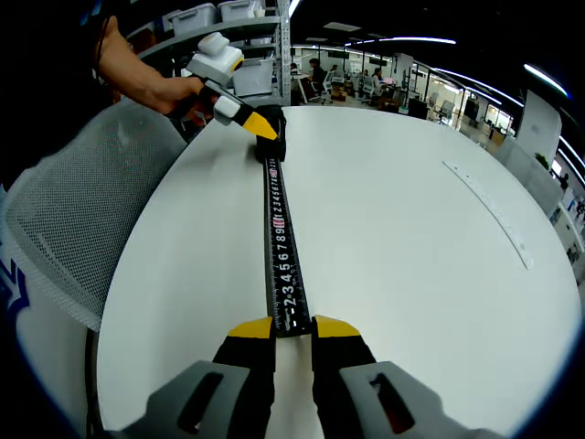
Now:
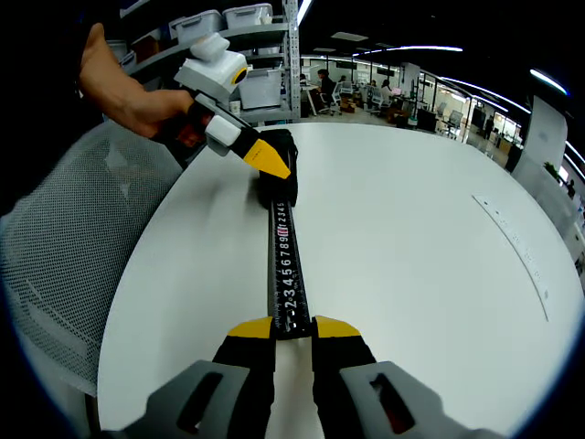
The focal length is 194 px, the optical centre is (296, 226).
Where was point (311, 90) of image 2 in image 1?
[302, 78]
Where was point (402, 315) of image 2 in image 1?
[369, 231]
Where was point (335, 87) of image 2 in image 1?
[326, 76]
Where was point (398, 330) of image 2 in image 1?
[366, 241]
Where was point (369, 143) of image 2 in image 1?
[351, 121]
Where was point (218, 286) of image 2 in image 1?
[222, 214]
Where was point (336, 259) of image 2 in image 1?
[315, 193]
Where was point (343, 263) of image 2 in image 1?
[320, 196]
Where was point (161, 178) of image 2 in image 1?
[168, 151]
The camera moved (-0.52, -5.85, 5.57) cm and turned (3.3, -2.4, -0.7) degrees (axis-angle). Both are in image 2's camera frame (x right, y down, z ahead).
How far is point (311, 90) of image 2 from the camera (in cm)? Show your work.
In image 1: (302, 78)
Lens distortion: too large to triangulate
Estimated depth: about 345.3 cm
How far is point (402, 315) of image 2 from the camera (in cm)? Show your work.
In image 1: (369, 231)
Lens distortion: too large to triangulate
Estimated depth: about 13.5 cm
